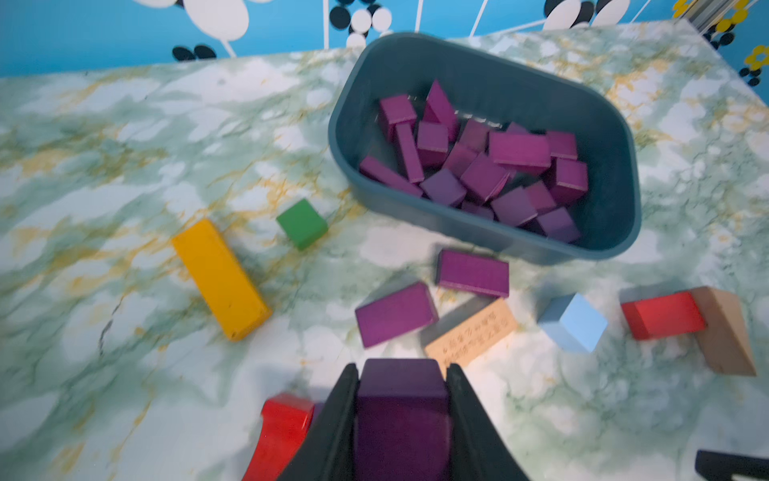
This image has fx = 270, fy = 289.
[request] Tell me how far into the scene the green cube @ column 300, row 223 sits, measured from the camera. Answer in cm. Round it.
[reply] The depth is 22 cm.
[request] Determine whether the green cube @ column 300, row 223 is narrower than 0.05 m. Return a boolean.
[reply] True
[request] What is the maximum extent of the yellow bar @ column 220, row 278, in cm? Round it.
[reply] 9 cm end to end.
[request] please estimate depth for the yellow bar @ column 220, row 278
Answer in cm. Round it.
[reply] It's roughly 20 cm from the lens.
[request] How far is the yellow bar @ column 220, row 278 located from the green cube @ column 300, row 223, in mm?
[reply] ~69 mm
